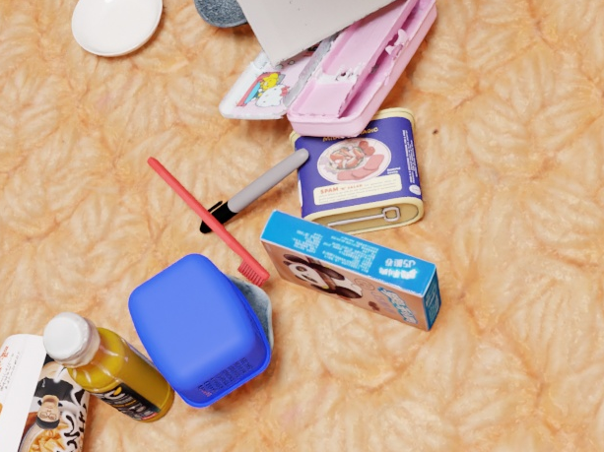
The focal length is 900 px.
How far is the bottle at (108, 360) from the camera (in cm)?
76.5
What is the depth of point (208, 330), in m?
0.736
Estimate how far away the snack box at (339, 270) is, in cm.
78.7
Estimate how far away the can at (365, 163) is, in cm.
83.1
